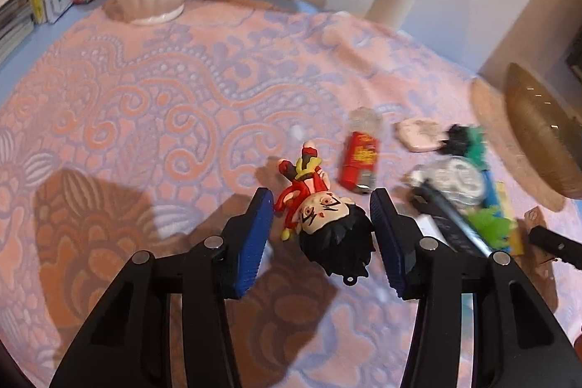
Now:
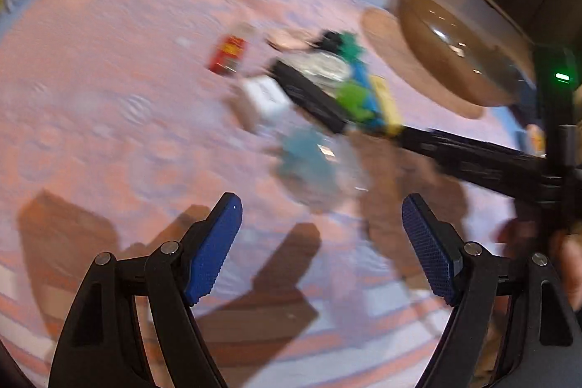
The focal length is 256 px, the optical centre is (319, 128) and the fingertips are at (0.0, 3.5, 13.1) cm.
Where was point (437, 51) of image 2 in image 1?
[541, 139]
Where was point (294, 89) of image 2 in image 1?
[440, 219]
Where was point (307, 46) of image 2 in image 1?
[437, 145]
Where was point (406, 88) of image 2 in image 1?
[515, 187]
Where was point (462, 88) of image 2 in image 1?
[555, 179]
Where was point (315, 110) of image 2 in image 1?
[458, 245]
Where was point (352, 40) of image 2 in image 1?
[479, 136]
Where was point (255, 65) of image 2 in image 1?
[389, 177]
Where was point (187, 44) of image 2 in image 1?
[302, 137]
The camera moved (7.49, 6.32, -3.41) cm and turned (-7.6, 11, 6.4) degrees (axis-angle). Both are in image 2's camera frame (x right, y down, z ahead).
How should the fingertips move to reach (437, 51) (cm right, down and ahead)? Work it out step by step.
Same point in image 1: (541, 139)
Lens distortion: too large to triangulate
Estimated depth ≈ 28.2 cm
Right of the camera ≈ 14.6 cm
Down from the camera ≈ -9.6 cm
From the fingertips = (right, down, depth) − fingertips = (14.6, -9.6, 28.2) − (0.0, 3.5, 13.1) = (14.6, -13.1, 15.1) cm
Between the fingers? no
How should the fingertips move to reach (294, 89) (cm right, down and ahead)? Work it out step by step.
Same point in image 1: (440, 219)
Lens distortion: too large to triangulate
Estimated depth ≈ 20.0 cm
Right of the camera = (x − centre x) × depth / focal length = (294 − 319) × 20.0 / 256 = -2.0 cm
Down from the camera = (y − centre y) × depth / focal length = (89 − 128) × 20.0 / 256 = -3.0 cm
From the fingertips = (right, down, depth) − fingertips = (-2.0, -3.0, 20.0) − (0.0, 3.5, 13.1) = (-2.0, -6.5, 6.9) cm
Between the fingers? no
